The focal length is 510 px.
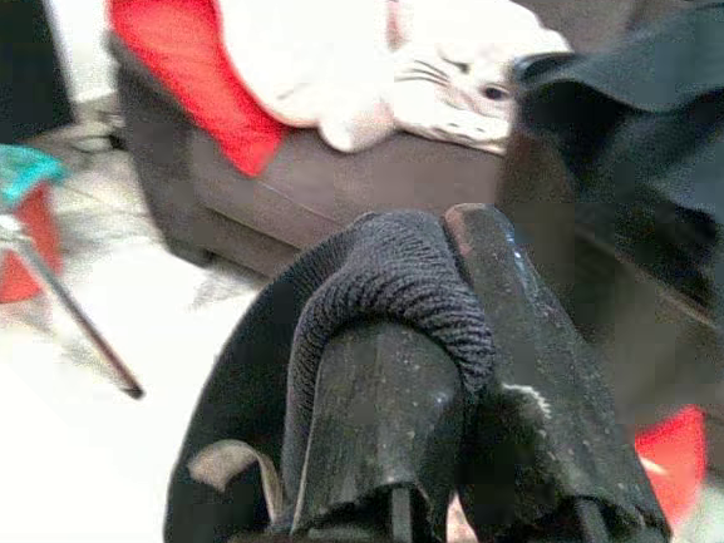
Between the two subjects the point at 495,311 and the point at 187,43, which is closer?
the point at 495,311

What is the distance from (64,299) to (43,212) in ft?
1.05

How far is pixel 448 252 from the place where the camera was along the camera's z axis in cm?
7.0

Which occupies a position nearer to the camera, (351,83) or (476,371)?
(476,371)

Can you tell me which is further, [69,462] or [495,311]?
[69,462]

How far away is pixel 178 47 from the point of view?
0.83m

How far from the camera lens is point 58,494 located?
0.80 metres

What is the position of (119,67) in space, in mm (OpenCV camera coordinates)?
(-460, -389, 970)

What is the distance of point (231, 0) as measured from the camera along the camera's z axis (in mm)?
776

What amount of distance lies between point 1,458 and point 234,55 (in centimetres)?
74.0

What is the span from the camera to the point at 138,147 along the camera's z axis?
1.07 meters

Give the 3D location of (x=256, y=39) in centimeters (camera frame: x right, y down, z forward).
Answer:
(-16.0, -35.5, 77.3)

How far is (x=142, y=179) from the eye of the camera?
1120 millimetres

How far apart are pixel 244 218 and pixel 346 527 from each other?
0.98m

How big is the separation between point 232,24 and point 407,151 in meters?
0.34

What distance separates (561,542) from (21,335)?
1.19 metres

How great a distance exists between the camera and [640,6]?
1.00 metres

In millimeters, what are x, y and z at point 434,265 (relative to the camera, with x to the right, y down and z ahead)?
(9, -1, 63)

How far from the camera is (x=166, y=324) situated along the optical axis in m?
1.09

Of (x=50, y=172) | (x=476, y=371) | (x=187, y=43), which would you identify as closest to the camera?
(x=476, y=371)

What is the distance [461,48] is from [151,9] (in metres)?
0.51

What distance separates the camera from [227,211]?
1.01 m

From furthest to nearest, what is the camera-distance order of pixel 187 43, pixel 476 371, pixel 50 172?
1. pixel 50 172
2. pixel 187 43
3. pixel 476 371
